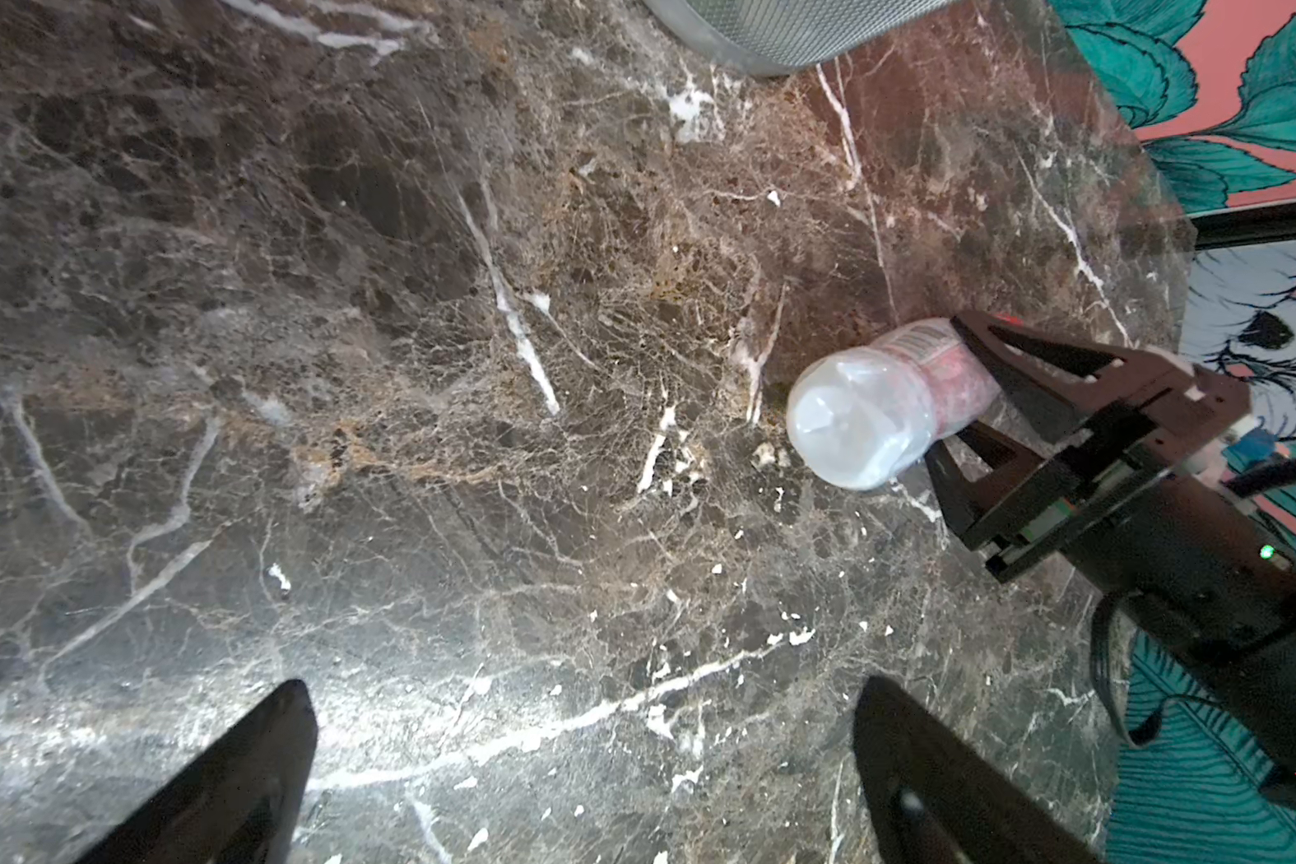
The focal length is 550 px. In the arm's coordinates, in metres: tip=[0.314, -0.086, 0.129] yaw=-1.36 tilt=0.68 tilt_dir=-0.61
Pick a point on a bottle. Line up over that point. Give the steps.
Bottle: pixel (866, 411)
Where the gripper would land: (401, 541)
Error right in the image ≈ 0.168 m
Error up in the image ≈ 0.041 m
Image right, in the arm's axes = (cos(yaw), sin(yaw)) = (cos(-1.36), sin(-1.36)) = (0.209, -0.978)
Image up, in the arm's axes = (-sin(yaw), cos(yaw)) = (0.978, 0.209)
Move = error right · image right + error up · image up = 0.168 · (0.209, -0.978) + 0.041 · (0.978, 0.209) = (0.075, -0.156) m
Target = tip + move = (0.314, -0.086) + (0.075, -0.156) = (0.389, -0.242) m
Distance to move = √(0.075² + (-0.156)²) = 0.173 m
Already lined up (within 0.02 m)? 0.173 ≥ 0.02, so no
